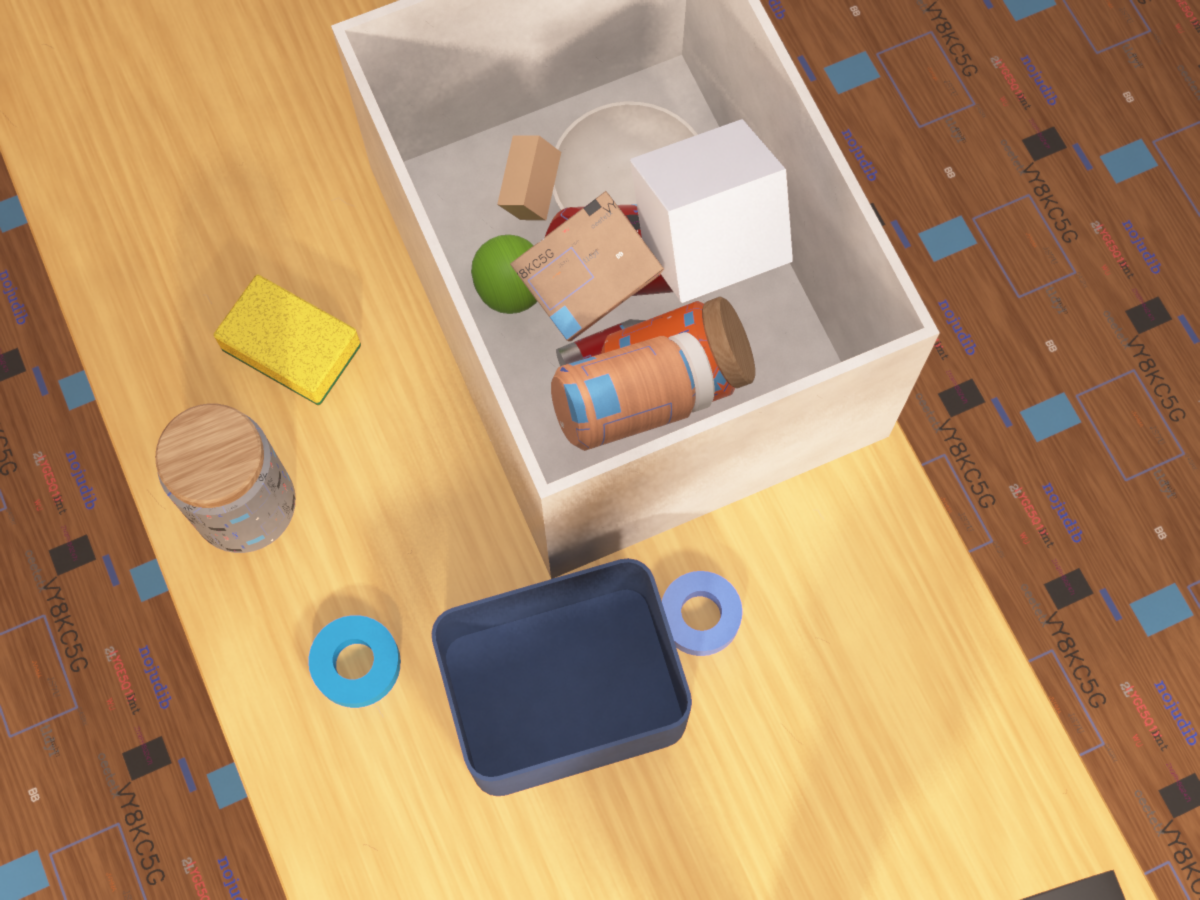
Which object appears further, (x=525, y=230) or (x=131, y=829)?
(x=131, y=829)

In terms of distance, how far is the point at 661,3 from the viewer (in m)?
1.388

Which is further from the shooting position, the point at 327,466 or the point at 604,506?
the point at 327,466

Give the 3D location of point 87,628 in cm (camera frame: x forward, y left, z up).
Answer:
(227.4, 69.7, -24.3)

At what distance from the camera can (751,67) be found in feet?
4.272

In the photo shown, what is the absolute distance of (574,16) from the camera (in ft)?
4.432

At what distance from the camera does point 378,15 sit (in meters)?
1.242

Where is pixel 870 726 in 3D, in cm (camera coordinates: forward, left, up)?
(129.2, -20.9, -21.4)

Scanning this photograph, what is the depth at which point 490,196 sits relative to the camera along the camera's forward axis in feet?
4.710

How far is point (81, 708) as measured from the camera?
2.240 meters

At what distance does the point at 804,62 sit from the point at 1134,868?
5.192 feet

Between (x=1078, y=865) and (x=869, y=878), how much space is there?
15.8 cm

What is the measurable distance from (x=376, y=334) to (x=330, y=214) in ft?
0.393

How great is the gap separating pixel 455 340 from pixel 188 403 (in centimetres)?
24.6

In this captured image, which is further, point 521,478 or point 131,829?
point 131,829

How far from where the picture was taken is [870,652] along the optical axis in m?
1.311

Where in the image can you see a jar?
(631, 390)

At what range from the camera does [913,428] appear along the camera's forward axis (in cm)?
236.2
